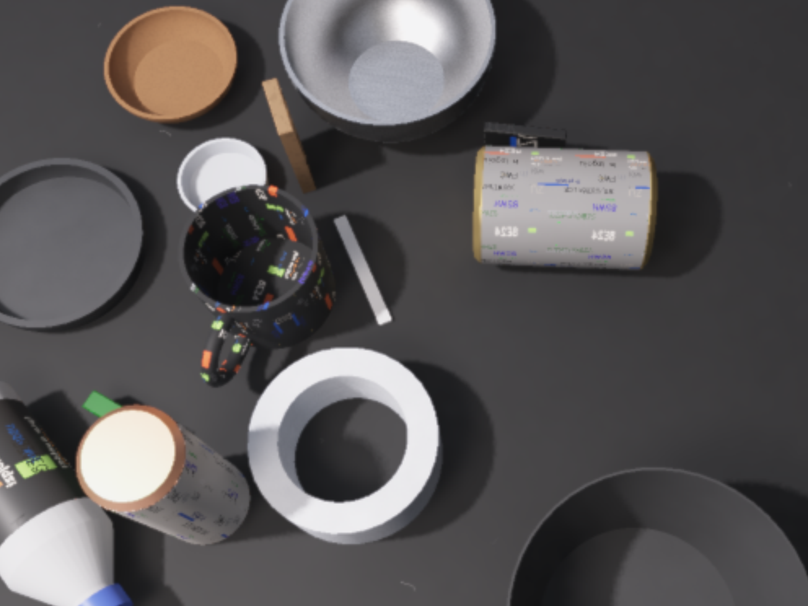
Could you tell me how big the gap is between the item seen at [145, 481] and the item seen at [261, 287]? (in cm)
4 cm
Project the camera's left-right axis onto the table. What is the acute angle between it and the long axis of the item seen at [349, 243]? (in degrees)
68°
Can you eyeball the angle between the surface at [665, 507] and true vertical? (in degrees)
13°
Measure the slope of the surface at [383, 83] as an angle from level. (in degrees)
0°
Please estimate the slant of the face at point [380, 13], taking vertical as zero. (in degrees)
49°
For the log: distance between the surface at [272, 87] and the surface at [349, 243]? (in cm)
11 cm
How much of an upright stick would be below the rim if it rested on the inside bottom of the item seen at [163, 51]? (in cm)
2 cm
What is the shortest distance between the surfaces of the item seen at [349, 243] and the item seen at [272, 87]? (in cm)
3 cm
